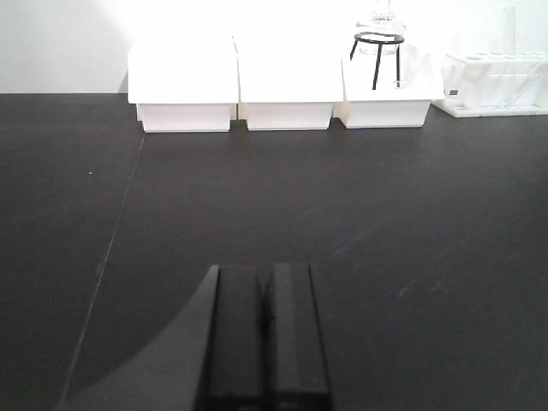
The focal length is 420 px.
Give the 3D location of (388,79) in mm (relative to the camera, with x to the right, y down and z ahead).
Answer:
(204, -181, 720)

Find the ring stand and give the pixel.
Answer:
[377, 64]

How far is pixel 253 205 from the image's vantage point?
0.457 meters

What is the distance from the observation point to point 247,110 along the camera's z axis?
629mm

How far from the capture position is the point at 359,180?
520 millimetres

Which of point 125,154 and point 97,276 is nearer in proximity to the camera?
point 97,276

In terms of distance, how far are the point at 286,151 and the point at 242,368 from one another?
1.689 ft

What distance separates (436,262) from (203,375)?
35.4cm

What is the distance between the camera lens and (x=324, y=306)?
0.093m

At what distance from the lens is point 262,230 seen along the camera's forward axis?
16.44 inches

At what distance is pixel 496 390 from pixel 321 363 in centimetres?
25.5

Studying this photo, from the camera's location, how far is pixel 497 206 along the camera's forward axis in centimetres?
47.6

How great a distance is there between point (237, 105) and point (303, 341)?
0.606m

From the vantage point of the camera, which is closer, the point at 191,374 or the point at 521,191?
the point at 191,374

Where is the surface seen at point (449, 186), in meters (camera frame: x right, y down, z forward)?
(0.218, -0.001, 0.514)

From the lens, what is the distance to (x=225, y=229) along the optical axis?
0.417 meters

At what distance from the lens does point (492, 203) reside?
0.481 m

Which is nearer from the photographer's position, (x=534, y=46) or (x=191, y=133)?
(x=191, y=133)
